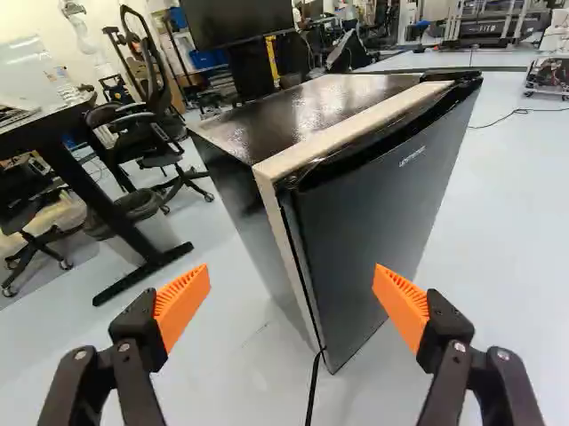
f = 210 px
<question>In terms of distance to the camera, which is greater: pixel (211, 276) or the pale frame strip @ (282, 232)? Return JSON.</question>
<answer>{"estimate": "pixel (211, 276)"}</answer>
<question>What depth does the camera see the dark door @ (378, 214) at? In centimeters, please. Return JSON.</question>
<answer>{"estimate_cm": 36}</answer>
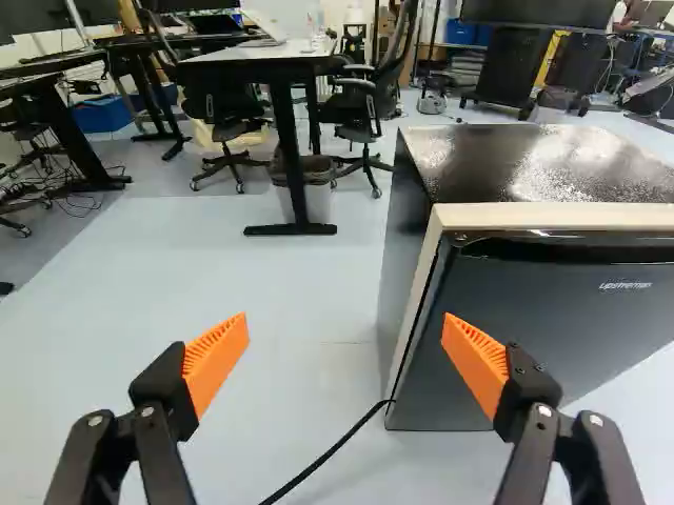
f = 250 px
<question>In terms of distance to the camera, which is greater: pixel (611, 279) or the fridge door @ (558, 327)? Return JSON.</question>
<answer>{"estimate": "fridge door @ (558, 327)"}</answer>
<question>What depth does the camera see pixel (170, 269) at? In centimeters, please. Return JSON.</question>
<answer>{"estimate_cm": 136}</answer>
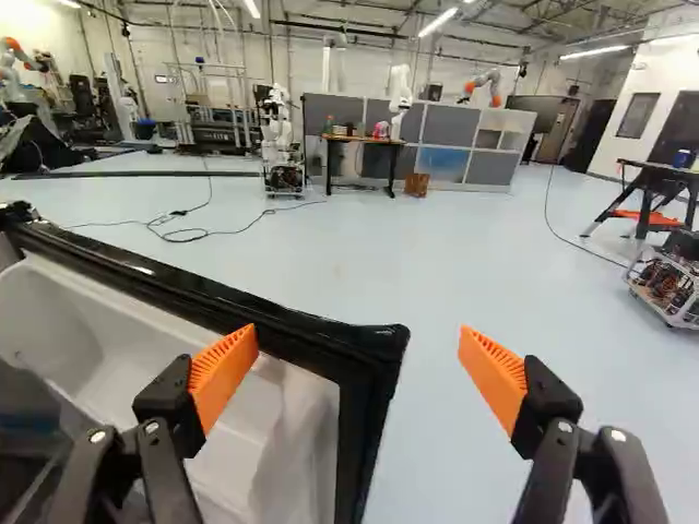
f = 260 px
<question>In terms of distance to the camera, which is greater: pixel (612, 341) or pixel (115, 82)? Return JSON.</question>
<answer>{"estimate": "pixel (115, 82)"}</answer>
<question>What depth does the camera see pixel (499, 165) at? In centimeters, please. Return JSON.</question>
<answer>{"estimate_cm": 414}</answer>
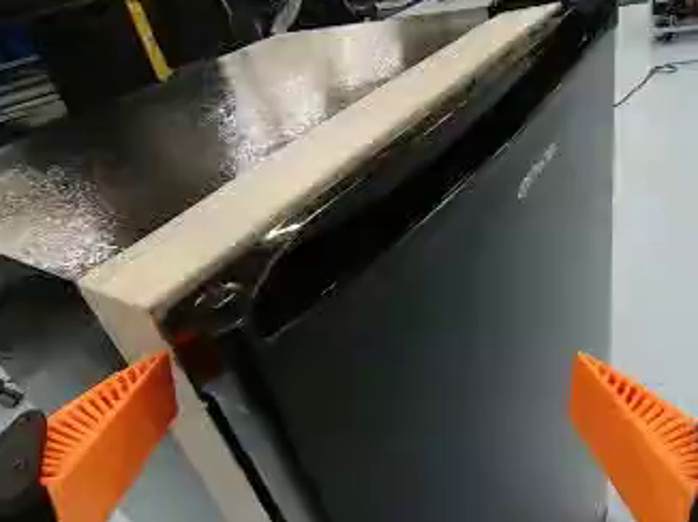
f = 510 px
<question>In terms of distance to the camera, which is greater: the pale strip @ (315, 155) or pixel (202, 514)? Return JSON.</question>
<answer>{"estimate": "pixel (202, 514)"}</answer>
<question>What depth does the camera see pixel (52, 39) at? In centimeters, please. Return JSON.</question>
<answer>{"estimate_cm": 351}</answer>
